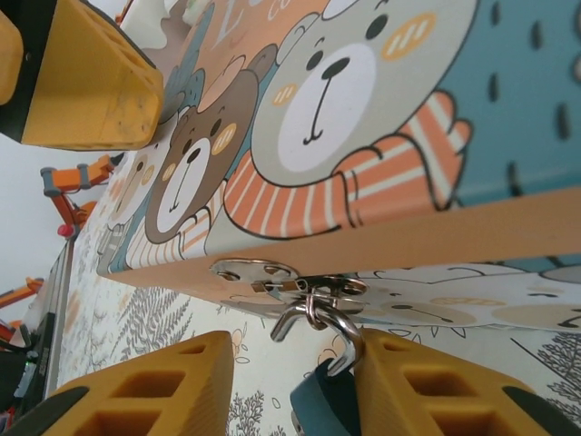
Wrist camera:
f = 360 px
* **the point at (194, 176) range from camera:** 3.4 in.
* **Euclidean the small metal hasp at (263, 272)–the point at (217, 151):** 1.2 in.
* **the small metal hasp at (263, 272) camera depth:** 2.8 in.
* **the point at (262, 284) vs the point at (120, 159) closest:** The point at (262, 284).
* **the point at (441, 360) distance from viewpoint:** 2.9 in.
